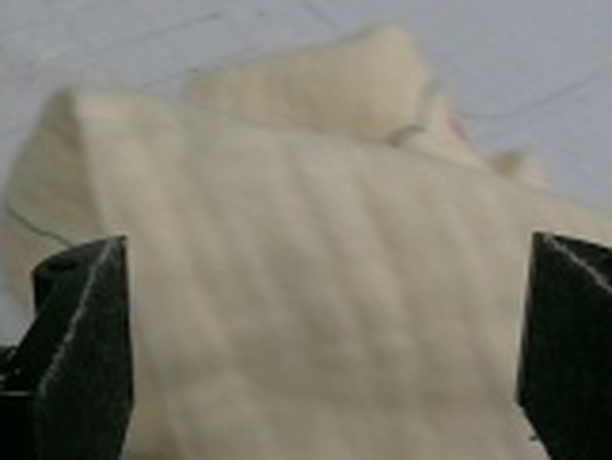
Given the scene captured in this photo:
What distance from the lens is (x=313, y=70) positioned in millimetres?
256

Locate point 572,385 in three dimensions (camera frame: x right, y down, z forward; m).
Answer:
(0.029, 0.017, 0.091)

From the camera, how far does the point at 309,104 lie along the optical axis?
0.247m

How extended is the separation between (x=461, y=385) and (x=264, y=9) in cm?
15.2

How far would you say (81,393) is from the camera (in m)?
0.079

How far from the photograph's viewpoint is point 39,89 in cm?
23.4

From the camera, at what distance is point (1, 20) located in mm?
249

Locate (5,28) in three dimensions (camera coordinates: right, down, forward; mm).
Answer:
(-91, -61, 247)

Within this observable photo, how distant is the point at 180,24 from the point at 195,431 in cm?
14.6

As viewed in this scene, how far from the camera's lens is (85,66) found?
24.4cm

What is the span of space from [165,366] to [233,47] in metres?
0.127

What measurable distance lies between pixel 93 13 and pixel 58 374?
0.692ft

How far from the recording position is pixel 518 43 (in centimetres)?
30.2

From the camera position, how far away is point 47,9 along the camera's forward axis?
0.844ft

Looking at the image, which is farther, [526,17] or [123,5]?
[526,17]

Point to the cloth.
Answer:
(332,366)
